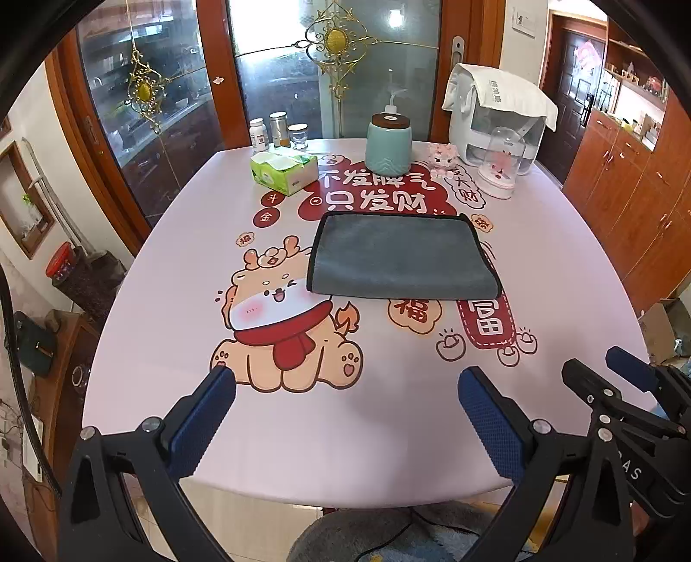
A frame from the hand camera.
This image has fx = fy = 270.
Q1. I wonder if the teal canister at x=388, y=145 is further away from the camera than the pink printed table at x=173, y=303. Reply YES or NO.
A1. YES.

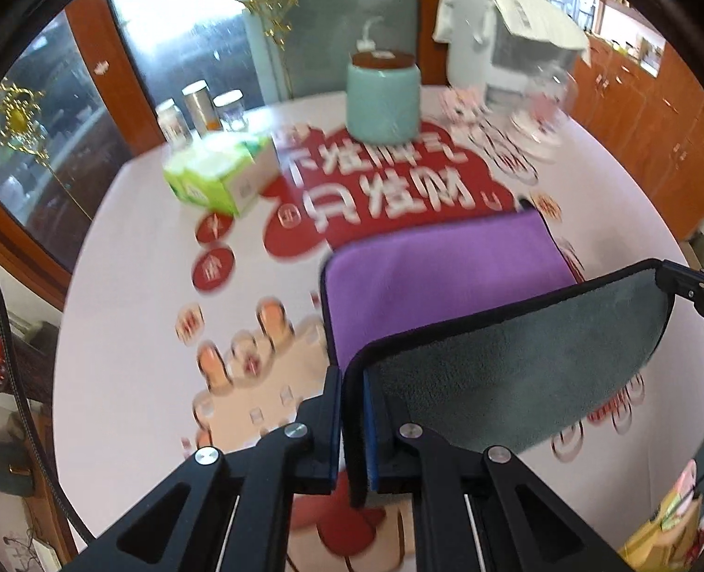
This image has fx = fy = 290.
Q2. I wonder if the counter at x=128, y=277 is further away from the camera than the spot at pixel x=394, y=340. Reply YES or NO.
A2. YES.

